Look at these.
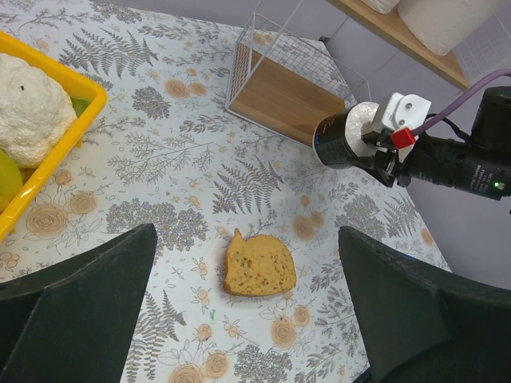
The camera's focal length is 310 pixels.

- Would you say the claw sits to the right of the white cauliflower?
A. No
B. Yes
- B
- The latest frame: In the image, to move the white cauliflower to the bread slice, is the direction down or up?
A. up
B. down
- B
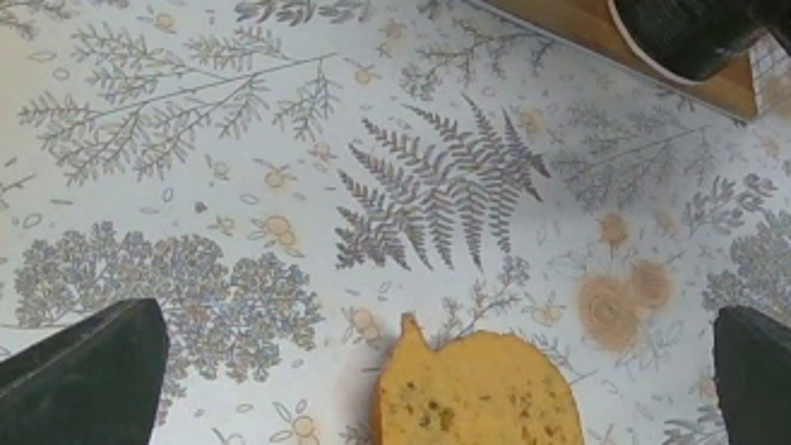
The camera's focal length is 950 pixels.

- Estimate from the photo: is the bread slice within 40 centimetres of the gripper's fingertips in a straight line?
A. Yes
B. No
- A
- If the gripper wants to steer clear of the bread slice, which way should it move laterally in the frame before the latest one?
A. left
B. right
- A
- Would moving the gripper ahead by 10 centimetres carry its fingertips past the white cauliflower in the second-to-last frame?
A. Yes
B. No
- B
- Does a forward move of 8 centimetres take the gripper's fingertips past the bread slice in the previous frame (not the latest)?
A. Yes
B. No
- B
